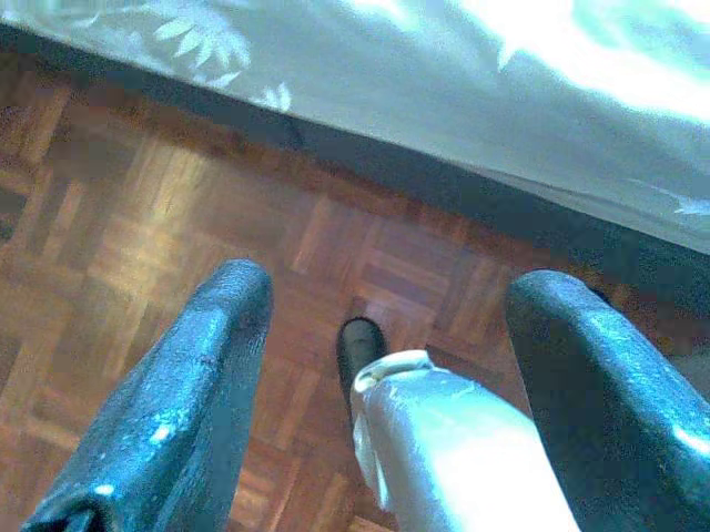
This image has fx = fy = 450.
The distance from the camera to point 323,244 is 0.663 meters.
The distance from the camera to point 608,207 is 0.341 meters.
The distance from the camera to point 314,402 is 0.665 meters.
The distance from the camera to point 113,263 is 0.663 meters.
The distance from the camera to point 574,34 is 0.231 meters.
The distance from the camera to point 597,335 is 0.070 meters.
